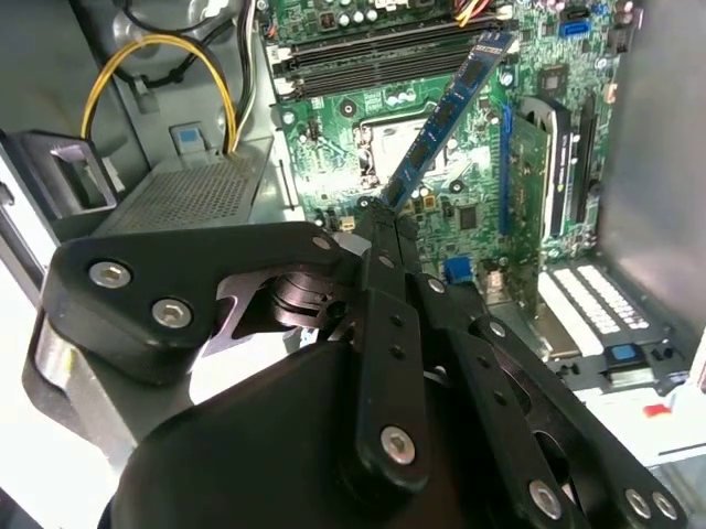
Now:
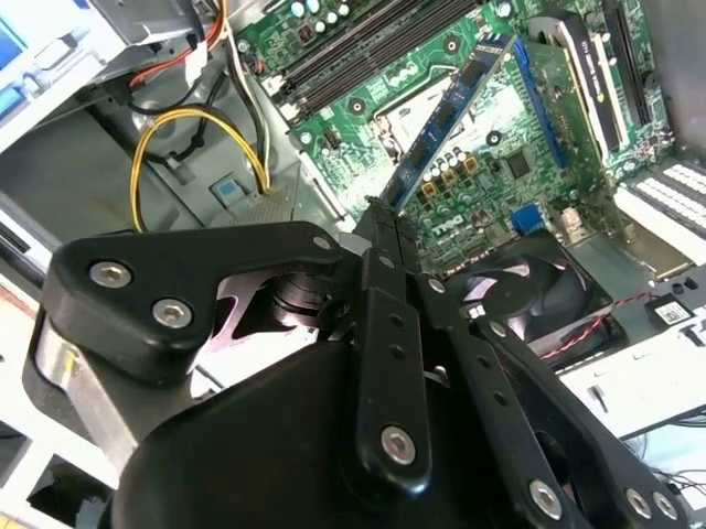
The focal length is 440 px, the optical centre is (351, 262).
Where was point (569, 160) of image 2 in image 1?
[512, 230]
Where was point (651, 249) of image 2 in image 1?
[552, 330]
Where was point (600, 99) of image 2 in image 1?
[559, 189]
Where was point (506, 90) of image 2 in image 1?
[482, 149]
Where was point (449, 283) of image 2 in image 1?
hidden
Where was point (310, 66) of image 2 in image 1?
[320, 53]
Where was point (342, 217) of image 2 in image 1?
[293, 207]
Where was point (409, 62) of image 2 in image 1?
[410, 88]
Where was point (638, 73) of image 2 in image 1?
[588, 178]
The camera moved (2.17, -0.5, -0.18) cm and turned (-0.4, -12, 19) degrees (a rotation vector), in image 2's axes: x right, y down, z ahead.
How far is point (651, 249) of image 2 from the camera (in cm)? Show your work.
Same point in image 1: (552, 330)
Lens distortion: small
Corrected for the turn = (552, 330) rotated by (0.4, 12, -19) degrees = (688, 241)
Disparity in x = 688 − 651 = 37 px
Pixels from centre = 688 − 351 = 337 px
Depth = (focal length × move right − pixels from centre × move ahead) ÷ disparity = (440 × 2.17 − 337 × (-0.18)) ÷ 37 = (954.8 − (-60.66)) ÷ 37 = 1015.46 ÷ 37 = 27.4 cm
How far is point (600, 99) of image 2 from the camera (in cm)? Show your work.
Same point in image 1: (559, 189)
Lens distortion: small
Corrected for the turn = (559, 189) rotated by (0.4, 12, -19) degrees = (642, 88)
Disparity in x = 642 − 600 = 42 px
Pixels from centre = 642 − 351 = 291 px
Depth = (focal length × move right − pixels from centre × move ahead) ÷ disparity = (440 × 2.17 − 291 × (-0.18)) ÷ 42 = (954.8 − (-52.38)) ÷ 42 = 1007.18 ÷ 42 = 24.0 cm
